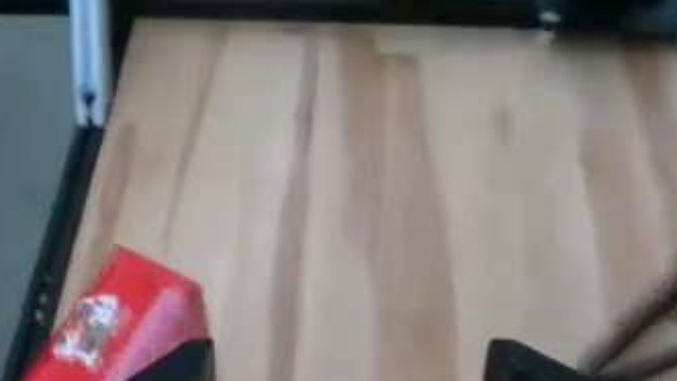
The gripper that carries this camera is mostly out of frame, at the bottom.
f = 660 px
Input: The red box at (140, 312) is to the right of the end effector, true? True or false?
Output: false
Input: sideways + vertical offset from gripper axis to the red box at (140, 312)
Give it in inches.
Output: 2.8 in left / 2.3 in down
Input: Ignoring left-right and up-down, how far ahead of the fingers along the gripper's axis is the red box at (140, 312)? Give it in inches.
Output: ~5.6 in
